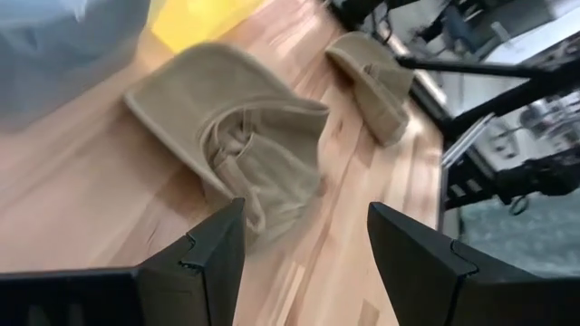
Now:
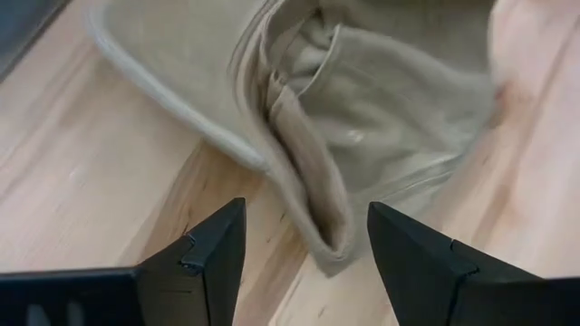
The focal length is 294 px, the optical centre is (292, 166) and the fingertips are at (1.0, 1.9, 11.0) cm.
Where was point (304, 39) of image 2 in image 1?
[231, 135]
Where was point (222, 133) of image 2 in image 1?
[199, 167]
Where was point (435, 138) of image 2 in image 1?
[294, 195]
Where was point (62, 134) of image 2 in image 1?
[76, 160]
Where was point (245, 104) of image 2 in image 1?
[204, 160]
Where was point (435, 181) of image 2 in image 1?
[295, 216]
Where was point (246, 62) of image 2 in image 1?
[203, 139]
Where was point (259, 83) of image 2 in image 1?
[209, 153]
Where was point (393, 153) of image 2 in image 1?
[275, 200]
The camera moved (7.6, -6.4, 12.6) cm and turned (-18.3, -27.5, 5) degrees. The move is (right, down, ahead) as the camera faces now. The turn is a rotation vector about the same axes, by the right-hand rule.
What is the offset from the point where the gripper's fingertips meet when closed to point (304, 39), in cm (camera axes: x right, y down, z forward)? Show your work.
In image 1: (231, 135)
Lens distortion: small
Corrected for the turn = (231, 135) rotated by (18.3, 27.5, -5) degrees = (370, 30)
Shift in x = 370 - 304 = 66 px
Pixels from centre = 370 - 292 = 78 px
Depth = (focal length × move right - pixels from centre × move ahead) / shift = (294 × 7.6 - 78 × 12.6) / 66 = (2234.4 - 982.8) / 66 = 1251.6 / 66 = 19.0 cm
Right of the camera = (x - centre x) × depth / focal length = (304 - 292) × 19.0 / 294 = 0.8 cm
Down from the camera = (y - centre y) × depth / focal length = (39 - 166) × 19.0 / 294 = -8.2 cm
From the fingertips = (right, down, depth) - fingertips = (0.8, -8.2, 19.0) - (1.0, 1.9, 11.0) = (-0.2, -10.1, 8.0) cm
Between the fingers? no
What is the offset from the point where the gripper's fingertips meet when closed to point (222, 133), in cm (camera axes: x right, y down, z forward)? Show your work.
In image 1: (199, 167)
Lens distortion: small
Corrected for the turn = (199, 167) rotated by (18.3, 27.5, -5) degrees = (340, 72)
Shift in x = 340 - 222 = 118 px
Pixels from centre = 340 - 292 = 48 px
Depth = (focal length × move right - pixels from centre × move ahead) / shift = (294 × 7.6 - 48 × 12.6) / 118 = (2234.4 - 604.8) / 118 = 1629.6 / 118 = 13.8 cm
Right of the camera = (x - centre x) × depth / focal length = (222 - 292) × 13.8 / 294 = -3.3 cm
Down from the camera = (y - centre y) × depth / focal length = (133 - 166) × 13.8 / 294 = -1.5 cm
From the fingertips = (right, down, depth) - fingertips = (-3.3, -1.5, 13.8) - (1.0, 1.9, 11.0) = (-4.3, -3.4, 2.8) cm
Between the fingers? no
